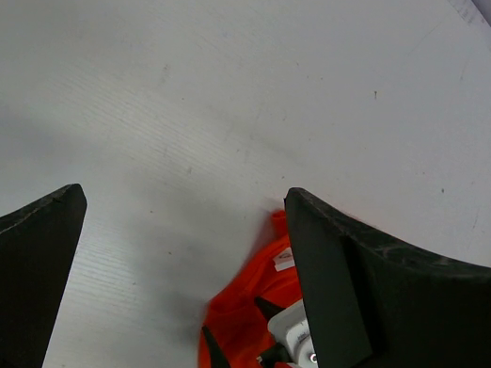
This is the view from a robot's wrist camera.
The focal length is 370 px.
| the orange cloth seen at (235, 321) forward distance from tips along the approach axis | 3 centimeters |
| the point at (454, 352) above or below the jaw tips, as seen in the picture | Below |
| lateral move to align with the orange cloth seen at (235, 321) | Right 5 centimeters |
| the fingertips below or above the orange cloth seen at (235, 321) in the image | Above |
